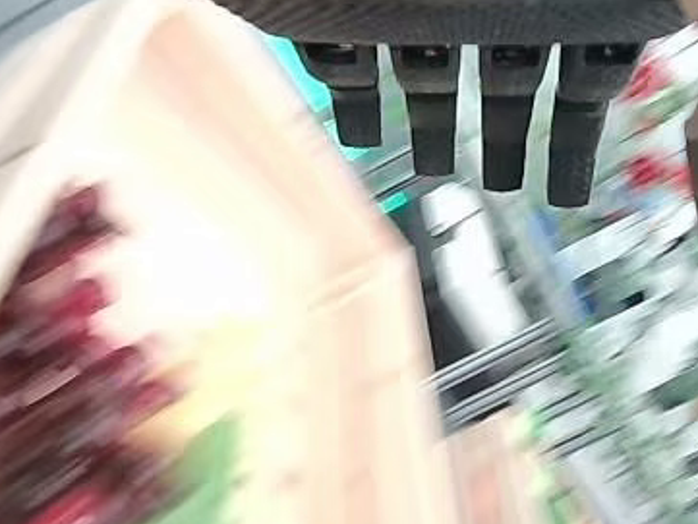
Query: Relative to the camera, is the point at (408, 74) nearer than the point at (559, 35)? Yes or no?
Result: no
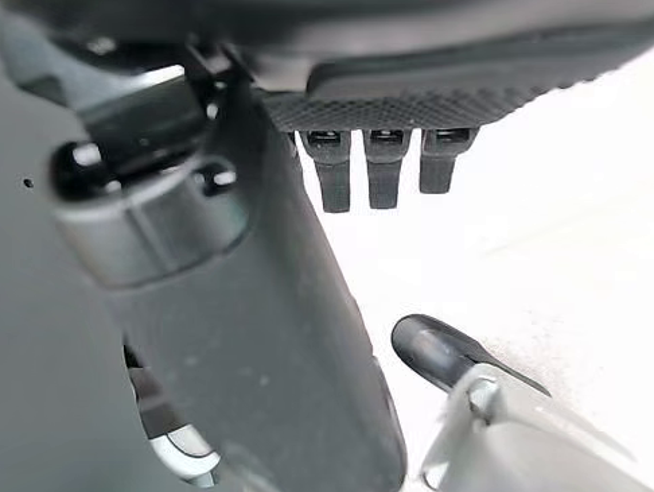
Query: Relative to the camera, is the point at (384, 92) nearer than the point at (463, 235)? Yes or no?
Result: yes
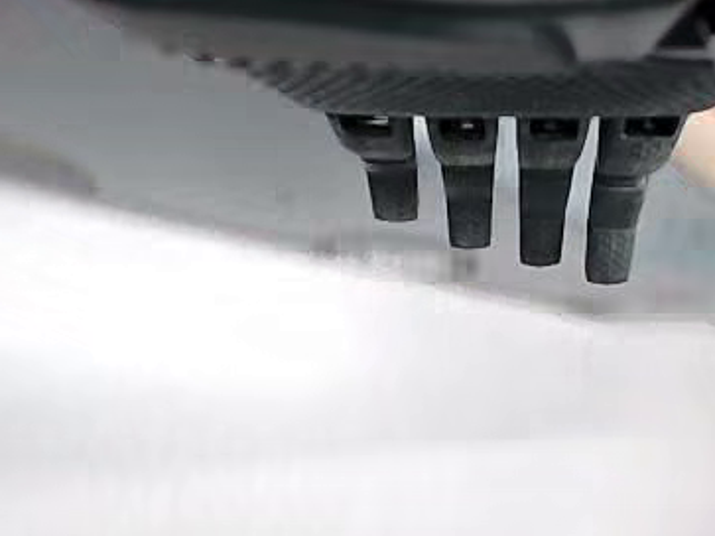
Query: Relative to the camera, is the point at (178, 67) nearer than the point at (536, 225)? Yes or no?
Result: no
